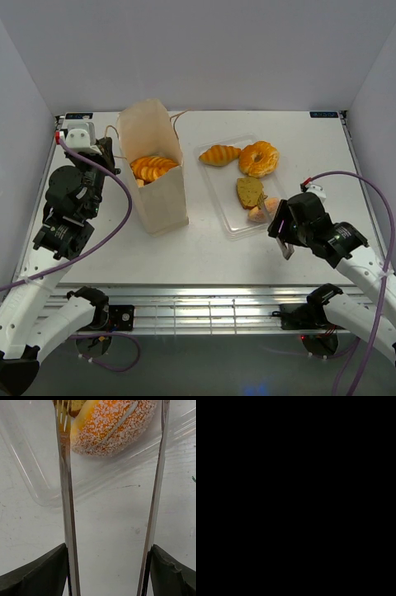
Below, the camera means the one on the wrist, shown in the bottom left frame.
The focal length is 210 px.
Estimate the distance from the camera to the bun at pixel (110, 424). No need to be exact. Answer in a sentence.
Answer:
The camera depth at the bun at pixel (110, 424) is 19 cm.
